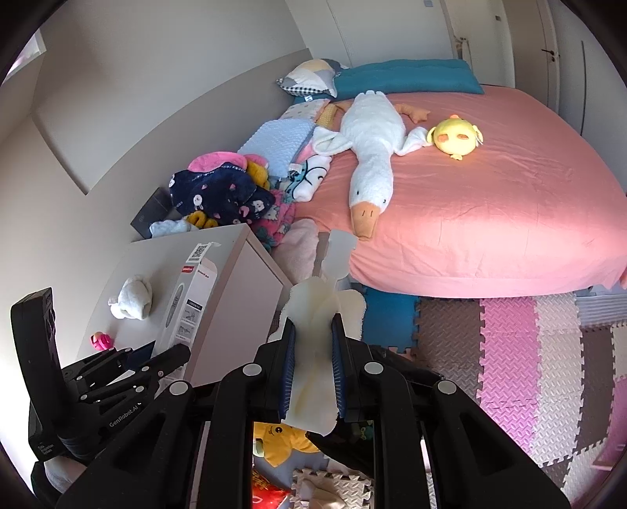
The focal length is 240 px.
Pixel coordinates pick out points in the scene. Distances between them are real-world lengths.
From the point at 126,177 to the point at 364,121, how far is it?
875 mm

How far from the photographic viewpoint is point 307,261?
0.693 m

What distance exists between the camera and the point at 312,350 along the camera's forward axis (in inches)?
4.38

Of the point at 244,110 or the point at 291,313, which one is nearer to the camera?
the point at 291,313

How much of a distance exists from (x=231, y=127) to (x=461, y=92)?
1517 millimetres

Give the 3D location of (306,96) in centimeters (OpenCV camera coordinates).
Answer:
(-5.2, -122.0, 146.2)

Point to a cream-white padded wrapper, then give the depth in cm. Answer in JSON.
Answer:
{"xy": [315, 352], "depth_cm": 11.1}

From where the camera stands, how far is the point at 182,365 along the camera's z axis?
0.170 m

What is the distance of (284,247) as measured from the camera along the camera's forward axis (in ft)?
2.340

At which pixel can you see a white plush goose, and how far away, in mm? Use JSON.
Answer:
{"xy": [370, 148], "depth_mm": 748}

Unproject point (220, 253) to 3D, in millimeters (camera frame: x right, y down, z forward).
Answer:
(-151, -16, 369)

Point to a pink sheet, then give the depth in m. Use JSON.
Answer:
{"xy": [489, 219], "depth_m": 0.574}

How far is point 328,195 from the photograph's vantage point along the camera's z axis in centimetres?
79.8

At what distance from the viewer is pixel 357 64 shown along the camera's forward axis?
1.952m

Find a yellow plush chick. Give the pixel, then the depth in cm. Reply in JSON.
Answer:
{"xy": [454, 137], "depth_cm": 68.9}

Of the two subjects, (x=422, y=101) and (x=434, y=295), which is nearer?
(x=434, y=295)

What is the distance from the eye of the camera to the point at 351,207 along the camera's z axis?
686 millimetres

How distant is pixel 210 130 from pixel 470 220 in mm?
1063

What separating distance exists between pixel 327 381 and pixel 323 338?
0.88 inches

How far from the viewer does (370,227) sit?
661mm

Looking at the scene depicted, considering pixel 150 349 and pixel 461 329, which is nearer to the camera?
pixel 150 349
